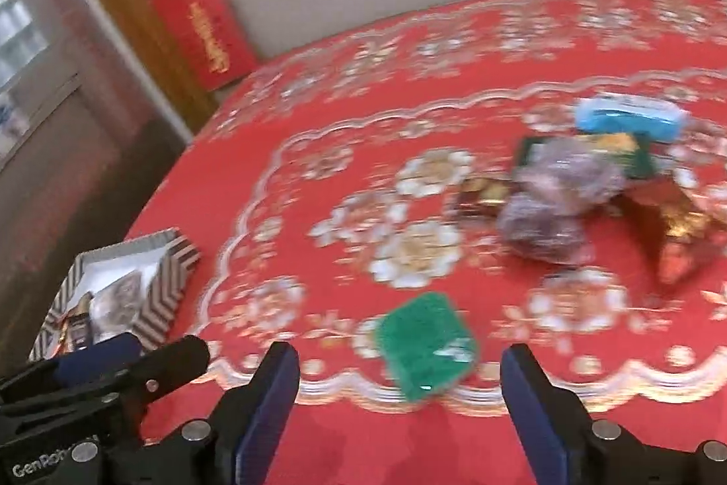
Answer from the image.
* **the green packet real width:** 46 millimetres
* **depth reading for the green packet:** 196 millimetres
